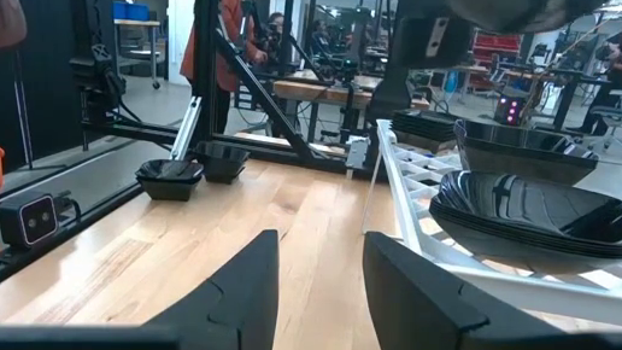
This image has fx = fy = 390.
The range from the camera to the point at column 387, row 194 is 68.9 cm.
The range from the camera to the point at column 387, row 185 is 73.9 cm.
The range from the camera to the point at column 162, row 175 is 55.5 cm.
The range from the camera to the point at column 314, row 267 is 44.2 cm.
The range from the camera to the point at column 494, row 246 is 18.6 cm.
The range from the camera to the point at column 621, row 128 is 425.2 cm.
